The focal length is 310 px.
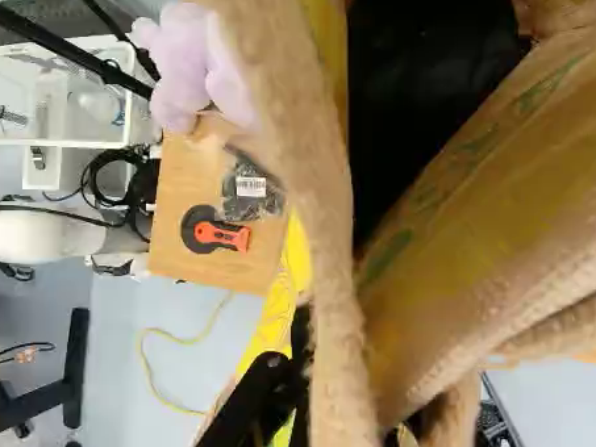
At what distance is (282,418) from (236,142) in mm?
530

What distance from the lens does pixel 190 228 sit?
0.63 meters

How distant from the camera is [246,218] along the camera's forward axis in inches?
23.01

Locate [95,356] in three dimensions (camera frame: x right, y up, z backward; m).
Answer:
(-0.981, -0.659, -1.675)

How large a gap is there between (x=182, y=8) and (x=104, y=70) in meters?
0.18

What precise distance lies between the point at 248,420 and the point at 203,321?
1.47m

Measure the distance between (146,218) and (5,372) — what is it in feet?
5.69

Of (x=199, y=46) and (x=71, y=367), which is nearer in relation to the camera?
(x=199, y=46)

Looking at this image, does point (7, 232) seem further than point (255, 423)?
Yes

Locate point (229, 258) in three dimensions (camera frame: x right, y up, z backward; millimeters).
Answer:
(-123, -66, -606)

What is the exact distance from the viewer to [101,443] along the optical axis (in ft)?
5.39

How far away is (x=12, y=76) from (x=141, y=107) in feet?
1.56

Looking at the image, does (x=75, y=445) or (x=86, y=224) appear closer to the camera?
(x=86, y=224)

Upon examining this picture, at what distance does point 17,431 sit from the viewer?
6.024ft

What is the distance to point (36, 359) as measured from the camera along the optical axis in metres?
1.82

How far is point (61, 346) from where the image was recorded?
1.76m

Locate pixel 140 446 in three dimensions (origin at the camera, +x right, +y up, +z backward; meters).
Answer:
(-0.733, -1.053, -1.565)

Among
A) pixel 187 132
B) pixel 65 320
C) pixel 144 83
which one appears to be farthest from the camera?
pixel 65 320

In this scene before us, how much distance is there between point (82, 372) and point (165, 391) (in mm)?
476

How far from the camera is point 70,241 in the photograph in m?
0.73

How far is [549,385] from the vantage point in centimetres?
96.7

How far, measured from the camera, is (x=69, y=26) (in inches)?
70.54

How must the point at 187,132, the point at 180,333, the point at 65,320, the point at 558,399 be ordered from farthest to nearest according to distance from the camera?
1. the point at 65,320
2. the point at 180,333
3. the point at 558,399
4. the point at 187,132
